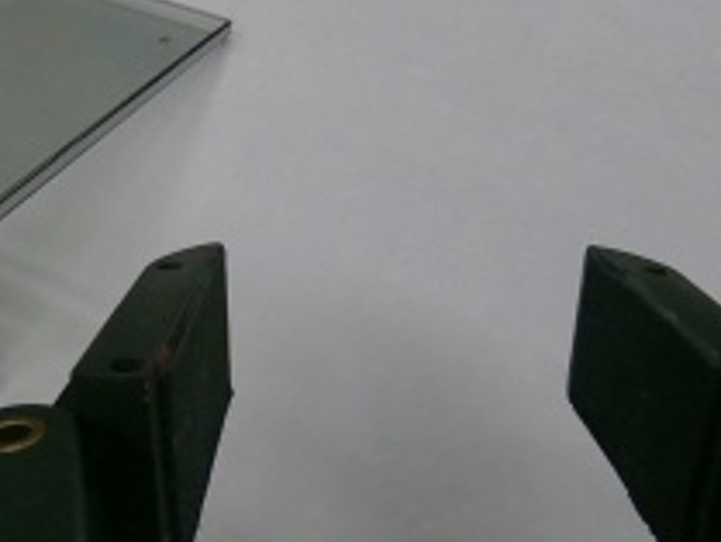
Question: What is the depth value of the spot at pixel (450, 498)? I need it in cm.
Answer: 16.4 cm

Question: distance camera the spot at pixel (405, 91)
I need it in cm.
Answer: 23.0 cm

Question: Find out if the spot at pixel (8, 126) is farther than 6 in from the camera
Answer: Yes

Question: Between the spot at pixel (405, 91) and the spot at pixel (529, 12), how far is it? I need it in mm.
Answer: 60 mm

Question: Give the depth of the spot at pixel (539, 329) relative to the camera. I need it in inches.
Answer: 7.4 in

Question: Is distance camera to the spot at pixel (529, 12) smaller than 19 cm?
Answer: No

